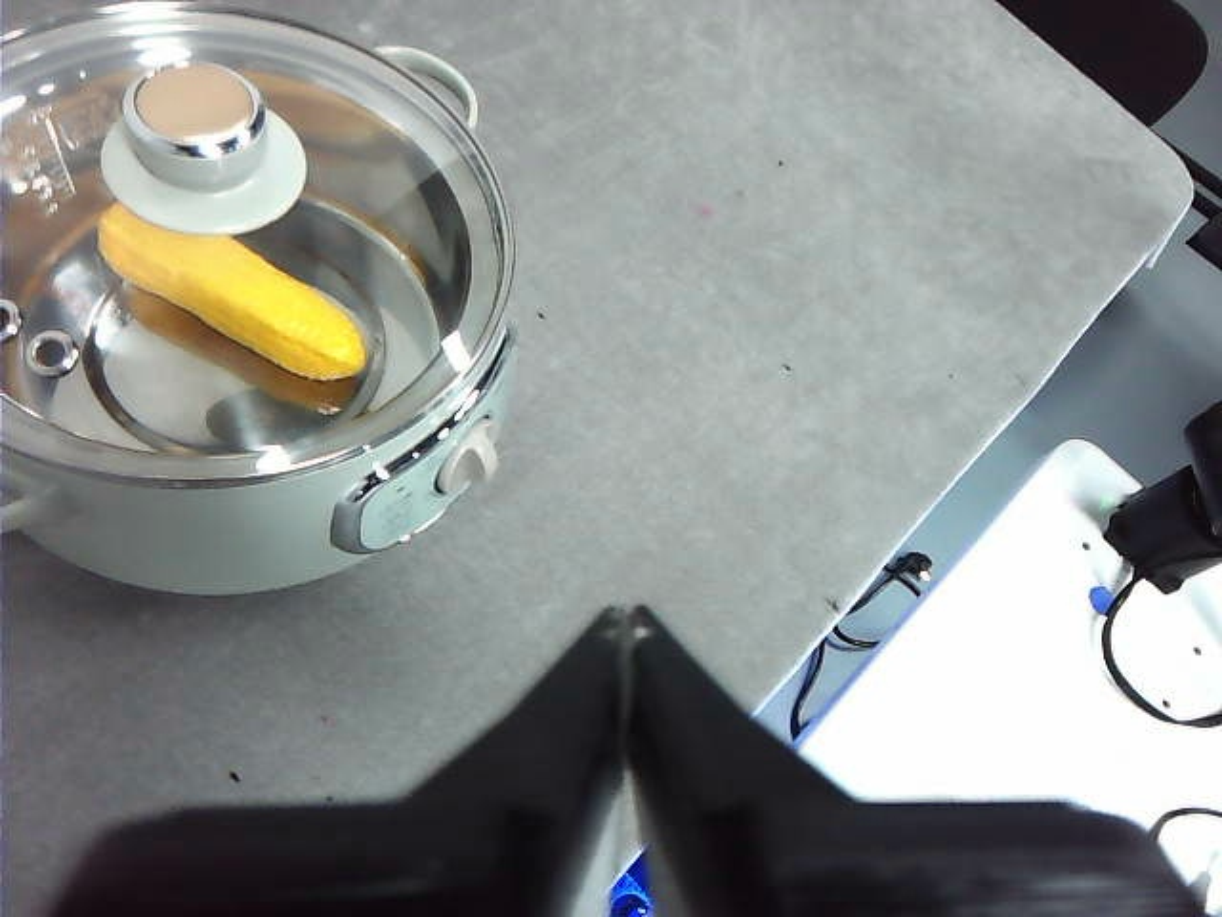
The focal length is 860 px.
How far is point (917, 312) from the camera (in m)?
0.628
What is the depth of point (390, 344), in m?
0.454
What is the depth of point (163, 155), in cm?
30.1
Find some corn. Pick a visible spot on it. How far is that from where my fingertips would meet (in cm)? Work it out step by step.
Where the fingertips would meet: at (624, 634), depth ≈ 13.3 cm
Corn: at (233, 293), depth ≈ 39.5 cm
Forward = object depth − fingertip depth = 39.5 − 13.3 = 26.2 cm
Right of the fingertips ≈ -17.7 cm
Down from the fingertips ≈ -10.2 cm
Total distance = √(forward² + right² + down²) = √(26.2² + (-17.7)² + (-10.2)²) = 33.2 cm
